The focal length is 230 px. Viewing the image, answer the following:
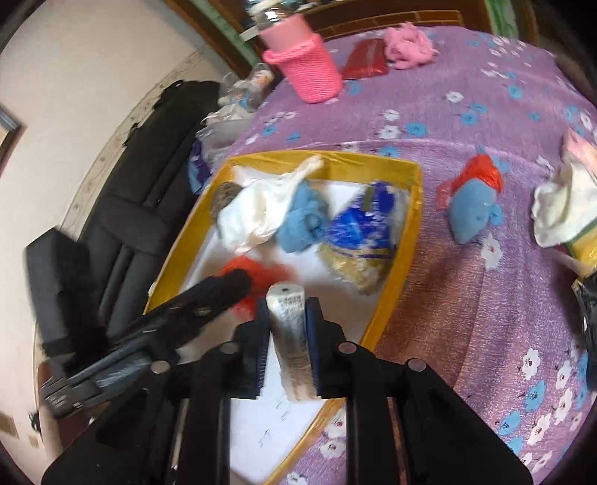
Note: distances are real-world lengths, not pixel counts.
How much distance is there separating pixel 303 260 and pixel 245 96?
3.277ft

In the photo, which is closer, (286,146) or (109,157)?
(286,146)

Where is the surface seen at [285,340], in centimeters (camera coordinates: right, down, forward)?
(-0.1, 5.0, 11.2)

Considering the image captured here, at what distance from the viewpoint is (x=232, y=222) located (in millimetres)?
191

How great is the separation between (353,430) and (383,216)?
0.409 ft

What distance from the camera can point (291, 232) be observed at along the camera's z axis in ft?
0.545

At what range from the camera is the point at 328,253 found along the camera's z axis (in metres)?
0.146

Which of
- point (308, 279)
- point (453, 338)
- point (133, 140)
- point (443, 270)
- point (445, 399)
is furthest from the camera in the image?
point (133, 140)

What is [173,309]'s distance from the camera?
0.105 m

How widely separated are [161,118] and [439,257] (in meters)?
1.266

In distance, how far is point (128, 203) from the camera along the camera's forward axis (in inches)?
34.31

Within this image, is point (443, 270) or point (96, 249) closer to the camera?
point (443, 270)

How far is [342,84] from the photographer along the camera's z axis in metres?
0.280

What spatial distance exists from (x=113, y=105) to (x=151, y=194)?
65.1 cm

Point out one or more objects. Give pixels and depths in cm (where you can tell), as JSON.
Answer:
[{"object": "purple flowered tablecloth", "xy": [466, 299], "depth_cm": 11.2}, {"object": "pink cloth", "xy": [406, 40]}, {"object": "red pouch", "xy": [363, 60], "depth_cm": 26.9}, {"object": "pink knitted holder", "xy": [313, 69], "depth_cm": 25.2}, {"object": "dark sofa", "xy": [122, 209], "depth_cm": 85.7}, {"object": "white cloth", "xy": [560, 209]}]

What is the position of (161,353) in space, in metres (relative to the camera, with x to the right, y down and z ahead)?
(-0.059, 0.051, 0.088)

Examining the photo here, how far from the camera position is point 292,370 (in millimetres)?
108

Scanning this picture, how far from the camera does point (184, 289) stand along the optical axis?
0.263 metres
